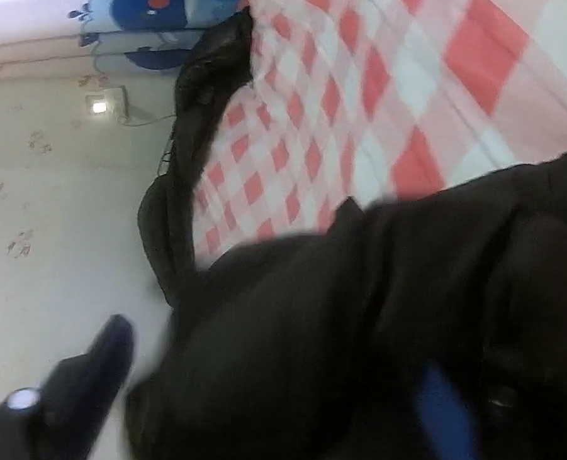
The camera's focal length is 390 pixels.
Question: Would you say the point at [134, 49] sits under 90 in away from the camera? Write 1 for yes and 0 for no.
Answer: 1

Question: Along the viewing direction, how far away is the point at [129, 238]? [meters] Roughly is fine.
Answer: Somewhere near 1.27 m.

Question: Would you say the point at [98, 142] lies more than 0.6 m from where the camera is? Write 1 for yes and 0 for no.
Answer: 1

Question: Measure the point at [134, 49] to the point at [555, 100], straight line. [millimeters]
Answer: Looks like 1090 mm.

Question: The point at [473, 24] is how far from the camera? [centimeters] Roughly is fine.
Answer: About 18 cm.

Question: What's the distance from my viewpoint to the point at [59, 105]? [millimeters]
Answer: 1170 mm.

